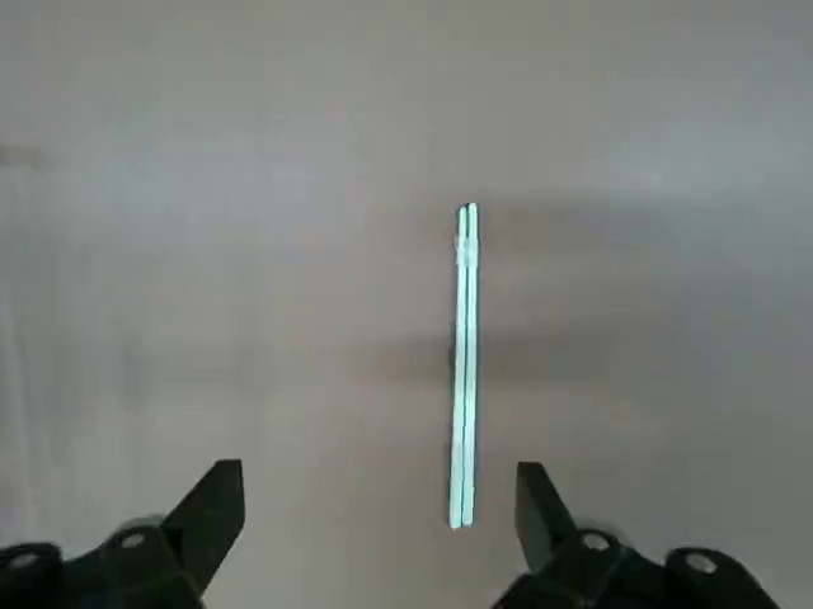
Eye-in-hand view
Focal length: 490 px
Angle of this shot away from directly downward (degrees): 10
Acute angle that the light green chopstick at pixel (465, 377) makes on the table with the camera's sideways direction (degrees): 89
